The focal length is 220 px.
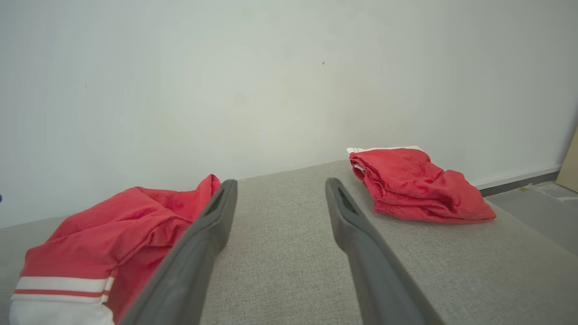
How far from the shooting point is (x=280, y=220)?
0.309 meters

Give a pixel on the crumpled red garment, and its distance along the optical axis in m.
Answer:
[113, 234], 0.179 m

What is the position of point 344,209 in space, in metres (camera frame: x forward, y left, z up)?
(0.087, -0.022, -0.019)

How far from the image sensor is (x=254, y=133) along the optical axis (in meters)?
0.599

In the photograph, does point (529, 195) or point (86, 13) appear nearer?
point (86, 13)

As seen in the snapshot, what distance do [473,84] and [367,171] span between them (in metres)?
0.579

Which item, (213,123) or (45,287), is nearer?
(45,287)

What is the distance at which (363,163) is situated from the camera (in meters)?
0.314

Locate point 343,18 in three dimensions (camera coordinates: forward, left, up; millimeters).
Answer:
(522, -136, 342)

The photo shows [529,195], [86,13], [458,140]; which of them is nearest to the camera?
[86,13]

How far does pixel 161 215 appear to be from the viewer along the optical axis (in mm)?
195

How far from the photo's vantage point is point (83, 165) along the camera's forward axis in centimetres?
57.2

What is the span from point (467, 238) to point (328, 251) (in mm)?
160

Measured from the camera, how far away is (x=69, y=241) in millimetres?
183

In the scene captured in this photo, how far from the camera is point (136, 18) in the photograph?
1.540 feet

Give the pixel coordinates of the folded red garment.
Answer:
[416,185]

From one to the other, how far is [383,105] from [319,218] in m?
0.447

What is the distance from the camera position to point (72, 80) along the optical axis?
496 millimetres

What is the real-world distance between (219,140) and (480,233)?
21.71 inches
